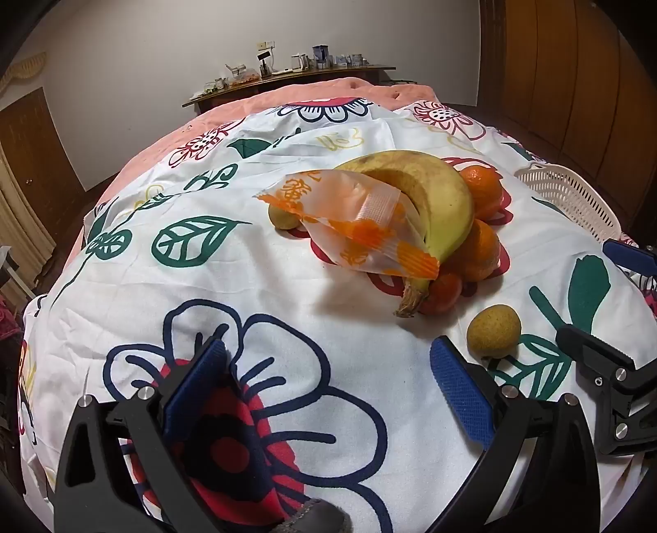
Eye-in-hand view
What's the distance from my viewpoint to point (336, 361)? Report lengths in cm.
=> ~10.0 cm
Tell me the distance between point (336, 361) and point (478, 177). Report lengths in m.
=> ~0.150 m
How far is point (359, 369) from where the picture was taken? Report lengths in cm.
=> ~9.9 cm
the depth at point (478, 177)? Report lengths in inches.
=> ~5.6 in
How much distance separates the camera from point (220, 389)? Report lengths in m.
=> ~0.094 m
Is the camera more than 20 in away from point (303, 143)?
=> No
